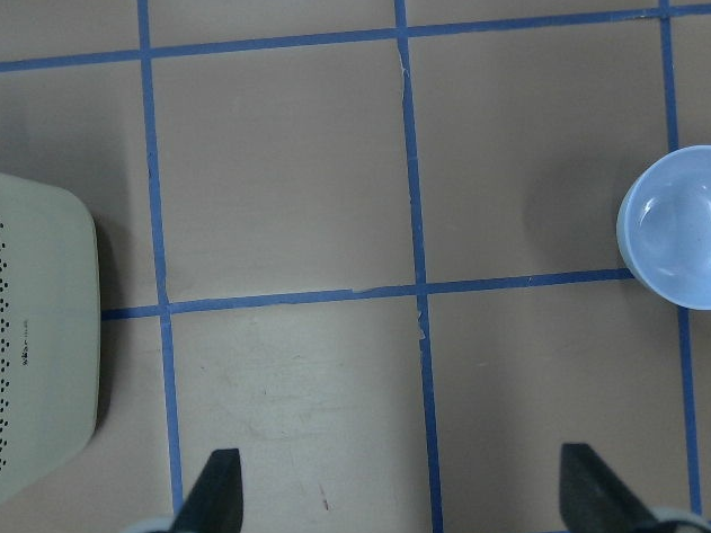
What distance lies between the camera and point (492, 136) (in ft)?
1.592

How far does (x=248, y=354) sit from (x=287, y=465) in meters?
0.111

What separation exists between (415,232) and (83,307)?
29.8 cm

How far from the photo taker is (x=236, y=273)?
1.602 ft

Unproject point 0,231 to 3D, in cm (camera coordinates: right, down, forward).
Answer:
(-24.2, -2.4, 35.6)

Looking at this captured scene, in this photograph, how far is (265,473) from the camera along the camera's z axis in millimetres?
488

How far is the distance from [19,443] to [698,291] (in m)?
0.551

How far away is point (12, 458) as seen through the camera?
360mm

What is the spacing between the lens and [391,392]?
1.595 ft

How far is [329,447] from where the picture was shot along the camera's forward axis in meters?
0.487

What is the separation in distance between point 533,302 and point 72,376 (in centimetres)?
40.7

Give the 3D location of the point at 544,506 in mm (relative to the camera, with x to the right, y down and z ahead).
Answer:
(176, 224, 485)

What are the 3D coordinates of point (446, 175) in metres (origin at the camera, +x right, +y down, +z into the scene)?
(0.085, -0.085, 0.486)

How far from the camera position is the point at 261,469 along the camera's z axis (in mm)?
488

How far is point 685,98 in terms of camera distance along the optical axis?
484mm

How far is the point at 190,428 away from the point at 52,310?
0.166 metres

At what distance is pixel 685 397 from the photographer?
0.484 metres

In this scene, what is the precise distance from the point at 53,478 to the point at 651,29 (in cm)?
69.9
